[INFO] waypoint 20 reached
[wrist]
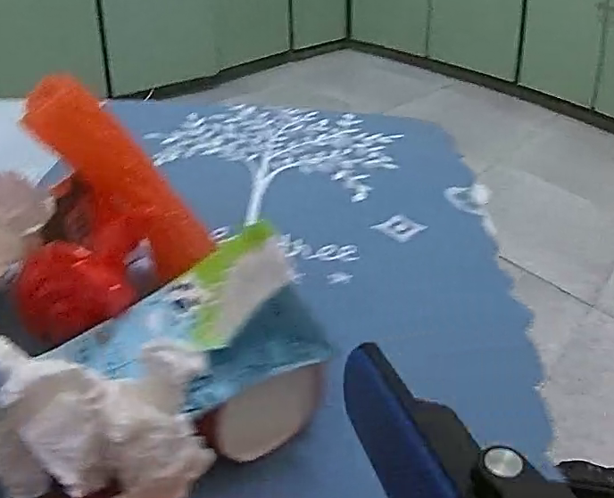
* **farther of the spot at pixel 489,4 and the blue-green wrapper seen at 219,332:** The spot at pixel 489,4.
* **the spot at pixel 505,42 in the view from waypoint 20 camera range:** 207.6 cm.
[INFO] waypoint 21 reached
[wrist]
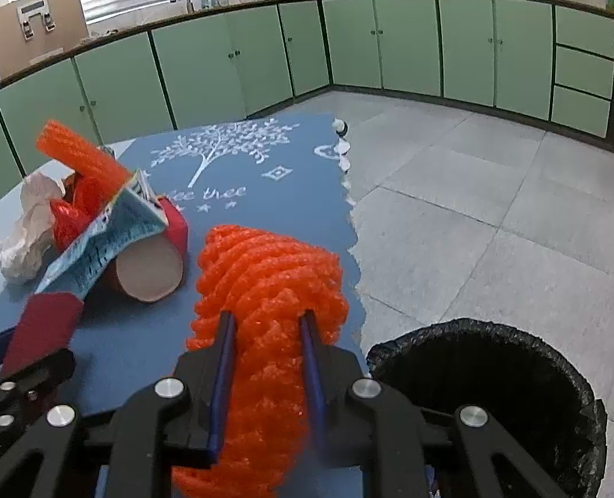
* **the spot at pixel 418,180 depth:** 133.1 cm.
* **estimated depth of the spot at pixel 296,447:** 10.5 cm.
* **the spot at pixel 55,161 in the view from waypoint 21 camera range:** 55.2 cm.
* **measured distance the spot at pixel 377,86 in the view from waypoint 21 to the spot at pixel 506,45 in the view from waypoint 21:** 101.1 cm.
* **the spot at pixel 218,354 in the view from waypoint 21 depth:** 9.0 cm.
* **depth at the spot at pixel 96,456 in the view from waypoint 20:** 13.9 cm.
